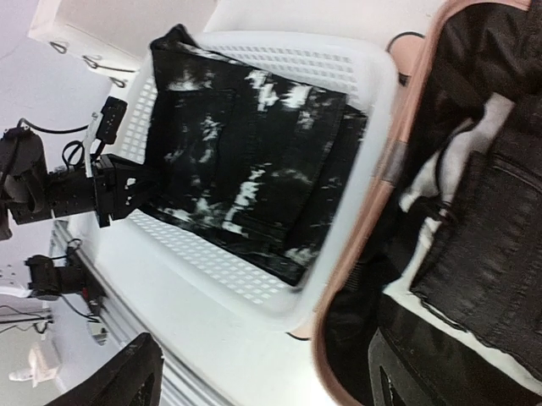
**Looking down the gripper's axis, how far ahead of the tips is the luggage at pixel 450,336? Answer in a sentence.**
Along where the gripper points, the separation between its tips and the luggage at pixel 450,336 is 8.7 centimeters.

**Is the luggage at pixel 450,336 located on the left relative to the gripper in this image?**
no

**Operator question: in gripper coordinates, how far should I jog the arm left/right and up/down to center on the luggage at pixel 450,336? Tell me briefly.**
You'd move 18.4 centimeters to the right and 13.2 centimeters down.

